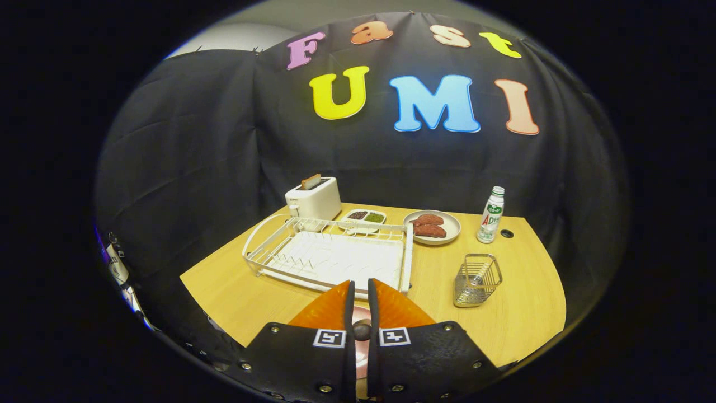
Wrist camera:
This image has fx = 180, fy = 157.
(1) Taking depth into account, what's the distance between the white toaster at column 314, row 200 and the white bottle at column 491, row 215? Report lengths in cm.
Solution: approx 55.8 centimetres
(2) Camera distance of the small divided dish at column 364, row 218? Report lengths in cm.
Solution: 69.3 centimetres.
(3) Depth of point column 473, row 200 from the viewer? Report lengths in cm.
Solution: Roughly 67.3 centimetres.
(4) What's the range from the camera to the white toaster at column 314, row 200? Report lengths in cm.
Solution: 59.1 centimetres.
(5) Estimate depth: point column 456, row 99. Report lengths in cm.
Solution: Around 52.4 centimetres.
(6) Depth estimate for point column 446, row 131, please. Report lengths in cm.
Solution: 60.4 centimetres from the camera.
